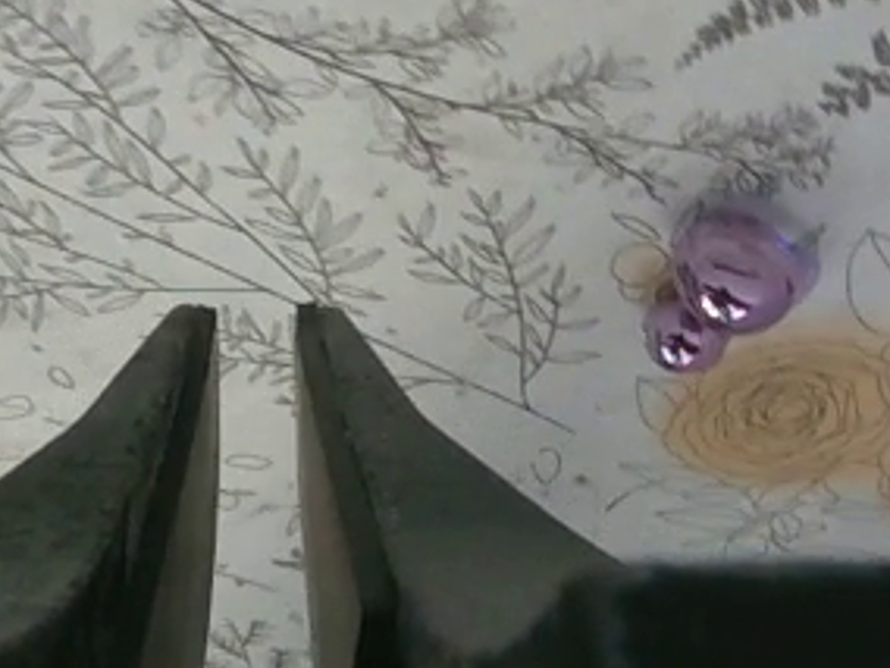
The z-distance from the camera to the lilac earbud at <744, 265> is 20.0 cm.
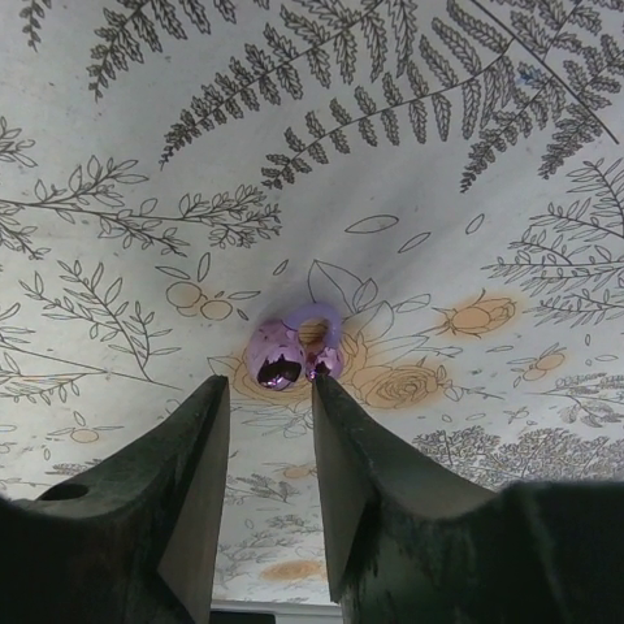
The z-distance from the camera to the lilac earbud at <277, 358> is 15.0 cm.
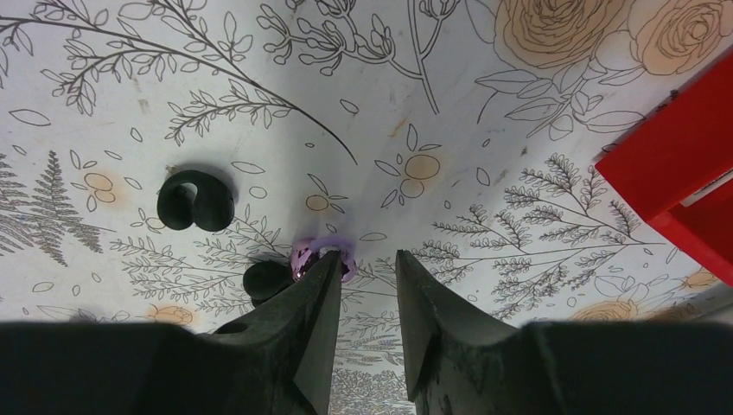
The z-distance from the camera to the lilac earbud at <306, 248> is 15.9 cm.
